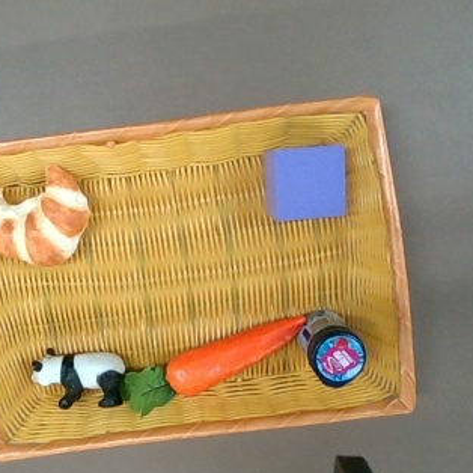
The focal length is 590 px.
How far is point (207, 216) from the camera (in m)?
0.564
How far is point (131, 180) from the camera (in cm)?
55.9
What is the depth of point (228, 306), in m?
0.574
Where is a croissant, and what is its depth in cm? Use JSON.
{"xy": [38, 232], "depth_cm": 51.6}
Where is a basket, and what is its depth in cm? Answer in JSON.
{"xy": [183, 262], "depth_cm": 56.9}
